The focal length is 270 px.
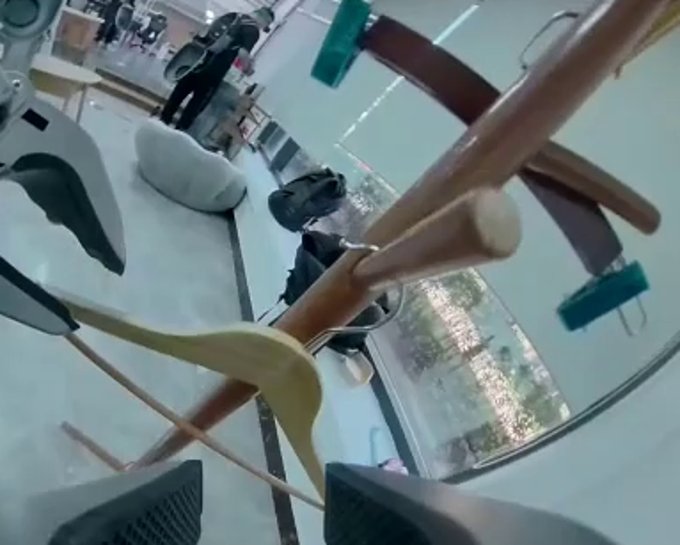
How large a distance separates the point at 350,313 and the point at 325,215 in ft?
4.91

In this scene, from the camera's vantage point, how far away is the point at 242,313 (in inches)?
51.86

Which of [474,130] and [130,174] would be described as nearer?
[474,130]

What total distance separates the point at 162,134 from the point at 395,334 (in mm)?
1674

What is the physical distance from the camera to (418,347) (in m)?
1.14

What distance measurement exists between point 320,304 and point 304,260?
72.9 centimetres

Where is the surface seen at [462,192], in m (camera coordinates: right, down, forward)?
(0.059, -0.039, 0.133)

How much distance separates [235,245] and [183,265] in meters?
0.49

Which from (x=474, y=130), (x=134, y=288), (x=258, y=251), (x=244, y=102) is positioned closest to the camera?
(x=474, y=130)

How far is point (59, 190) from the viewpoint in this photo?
9.9 cm

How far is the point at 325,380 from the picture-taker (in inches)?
31.90

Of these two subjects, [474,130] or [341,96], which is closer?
[474,130]

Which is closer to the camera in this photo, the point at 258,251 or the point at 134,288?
the point at 134,288

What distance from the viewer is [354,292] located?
0.519 ft

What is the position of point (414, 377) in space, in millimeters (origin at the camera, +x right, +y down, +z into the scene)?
(338, 435, 1125)

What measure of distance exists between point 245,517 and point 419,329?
0.99 meters

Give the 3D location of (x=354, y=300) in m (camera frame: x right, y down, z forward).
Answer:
(0.008, 0.016, 0.160)

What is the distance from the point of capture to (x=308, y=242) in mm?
924

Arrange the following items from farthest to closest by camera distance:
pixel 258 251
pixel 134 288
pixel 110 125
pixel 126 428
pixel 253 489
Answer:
1. pixel 110 125
2. pixel 258 251
3. pixel 134 288
4. pixel 253 489
5. pixel 126 428

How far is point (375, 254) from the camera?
15.4 centimetres

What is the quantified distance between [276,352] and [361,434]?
2.505ft

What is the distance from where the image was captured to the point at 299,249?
3.010 feet

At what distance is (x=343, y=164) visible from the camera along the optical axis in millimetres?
1668
